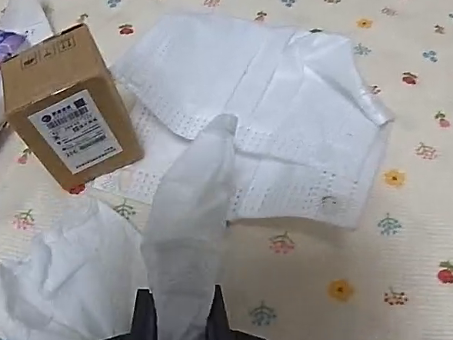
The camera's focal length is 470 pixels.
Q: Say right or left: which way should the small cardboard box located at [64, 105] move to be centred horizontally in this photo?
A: right
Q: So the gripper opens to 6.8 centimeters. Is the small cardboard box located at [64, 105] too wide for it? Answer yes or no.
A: no
